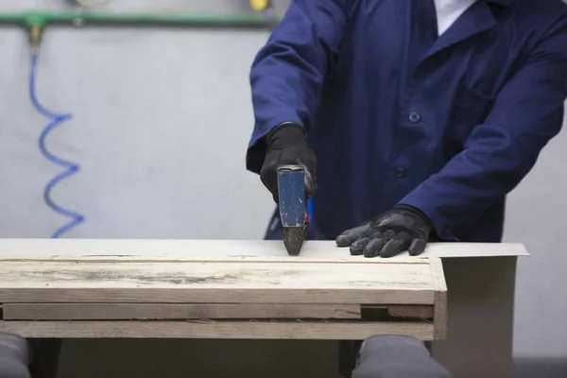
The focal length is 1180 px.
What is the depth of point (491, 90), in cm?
219.1
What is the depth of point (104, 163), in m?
2.999
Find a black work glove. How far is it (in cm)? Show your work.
Pixel: (389, 233)
Edge pixels: (336, 244), (431, 225)
Size in the image = √((431 - 336)² + (244 - 225)²) = 97 px
True size ≈ 16.0 cm
Distance = focal length · true size / size in the image = 1180 · 16.0 / 97 = 194.6 cm
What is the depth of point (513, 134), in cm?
211.1
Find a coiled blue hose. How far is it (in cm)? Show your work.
Pixel: (50, 156)
Edge pixels: (33, 54), (69, 230)
Size in the image = √((69 - 33)² + (230 - 54)²) = 180 px
True size ≈ 45.4 cm
Distance = focal length · true size / size in the image = 1180 · 45.4 / 180 = 297.6 cm
